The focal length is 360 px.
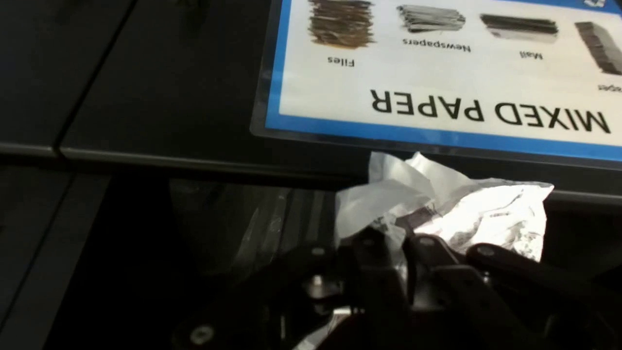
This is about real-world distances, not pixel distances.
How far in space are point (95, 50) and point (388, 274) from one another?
205 mm

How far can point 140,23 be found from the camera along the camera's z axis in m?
0.222

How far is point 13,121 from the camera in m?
0.173

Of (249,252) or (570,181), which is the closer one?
(570,181)

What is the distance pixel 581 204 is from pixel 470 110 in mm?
78

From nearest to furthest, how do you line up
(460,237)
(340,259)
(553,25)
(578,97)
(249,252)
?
(340,259) → (460,237) → (578,97) → (553,25) → (249,252)

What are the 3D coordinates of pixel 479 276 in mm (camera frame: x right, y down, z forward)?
(47, 28, 100)

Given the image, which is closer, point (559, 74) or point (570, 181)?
point (570, 181)

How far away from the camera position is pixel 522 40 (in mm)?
256

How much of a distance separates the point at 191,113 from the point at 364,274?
0.133 meters

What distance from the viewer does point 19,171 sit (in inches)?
7.15

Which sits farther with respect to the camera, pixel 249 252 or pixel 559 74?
pixel 249 252

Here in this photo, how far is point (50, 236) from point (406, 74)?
0.699ft

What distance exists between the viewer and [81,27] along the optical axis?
8.38 inches

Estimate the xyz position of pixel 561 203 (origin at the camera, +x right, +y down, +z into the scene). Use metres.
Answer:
(0.135, 0.015, 0.194)

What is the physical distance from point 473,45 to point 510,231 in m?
0.147

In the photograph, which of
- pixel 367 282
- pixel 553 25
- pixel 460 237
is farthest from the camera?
pixel 553 25

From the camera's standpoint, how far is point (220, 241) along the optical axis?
1.161 ft

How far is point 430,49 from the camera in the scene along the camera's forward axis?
240 millimetres

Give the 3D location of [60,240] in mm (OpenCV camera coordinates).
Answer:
(-121, 31, 171)

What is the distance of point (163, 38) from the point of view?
0.217m

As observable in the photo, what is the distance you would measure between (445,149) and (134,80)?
0.175 m

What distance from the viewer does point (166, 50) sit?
8.33 inches
